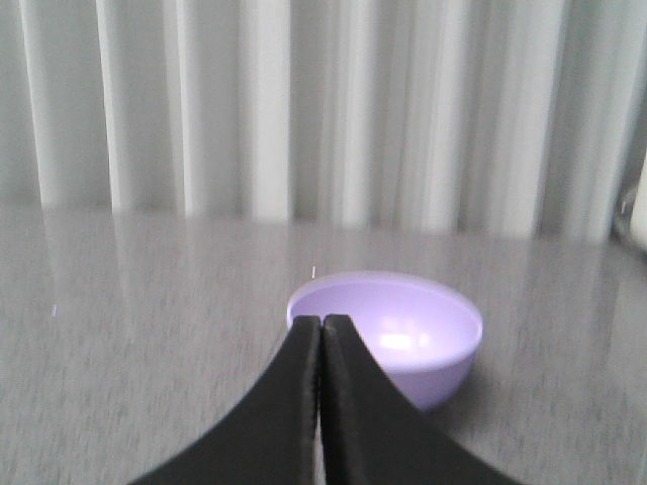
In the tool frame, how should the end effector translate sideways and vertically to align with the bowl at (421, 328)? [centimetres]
right 7.9 cm, down 14.1 cm
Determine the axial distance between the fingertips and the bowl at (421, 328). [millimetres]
approx. 232 mm
